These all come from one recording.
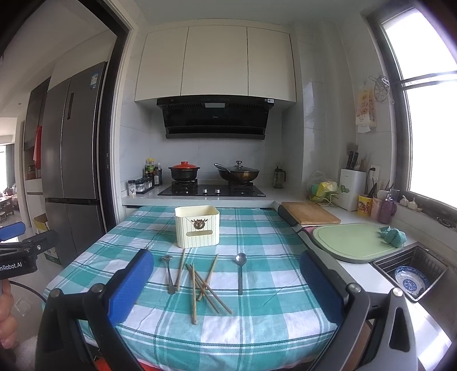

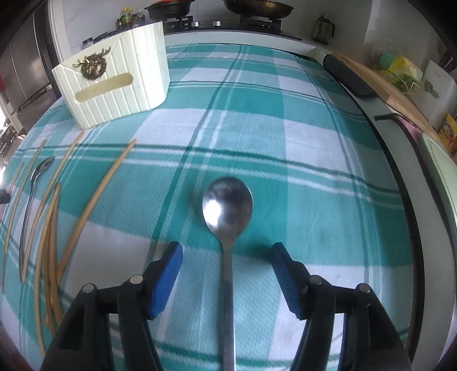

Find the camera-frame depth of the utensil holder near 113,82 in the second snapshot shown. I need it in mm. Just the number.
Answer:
165
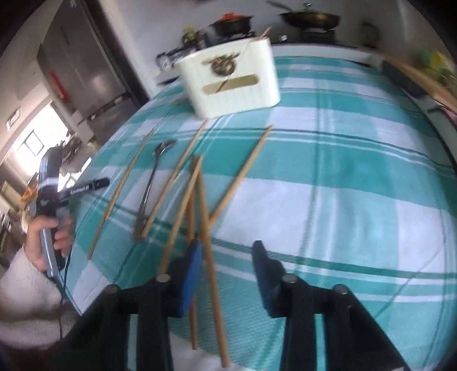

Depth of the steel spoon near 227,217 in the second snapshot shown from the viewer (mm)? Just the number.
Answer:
122
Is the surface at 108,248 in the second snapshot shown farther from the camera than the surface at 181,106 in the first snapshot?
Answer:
no
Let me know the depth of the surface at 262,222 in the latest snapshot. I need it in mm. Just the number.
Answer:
159
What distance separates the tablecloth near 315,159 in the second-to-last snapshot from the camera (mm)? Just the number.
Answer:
174
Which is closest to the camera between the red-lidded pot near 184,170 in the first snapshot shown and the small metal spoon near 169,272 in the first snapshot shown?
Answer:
small metal spoon
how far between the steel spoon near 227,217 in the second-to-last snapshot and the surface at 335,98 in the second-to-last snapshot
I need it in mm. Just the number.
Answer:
326
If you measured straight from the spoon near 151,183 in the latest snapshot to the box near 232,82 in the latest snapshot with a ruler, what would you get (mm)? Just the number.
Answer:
205
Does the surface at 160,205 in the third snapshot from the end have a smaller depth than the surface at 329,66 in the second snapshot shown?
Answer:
no
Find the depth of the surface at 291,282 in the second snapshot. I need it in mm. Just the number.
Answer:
74
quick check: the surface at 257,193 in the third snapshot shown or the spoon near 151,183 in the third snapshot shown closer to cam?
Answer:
surface at 257,193 in the third snapshot shown
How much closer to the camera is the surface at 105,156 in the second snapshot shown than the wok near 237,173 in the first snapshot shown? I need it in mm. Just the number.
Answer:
1090
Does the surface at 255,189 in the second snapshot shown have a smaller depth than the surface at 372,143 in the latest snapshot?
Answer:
yes
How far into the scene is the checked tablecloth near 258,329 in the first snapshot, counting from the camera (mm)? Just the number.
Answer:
272
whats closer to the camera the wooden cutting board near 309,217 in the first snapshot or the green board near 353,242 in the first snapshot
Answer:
green board
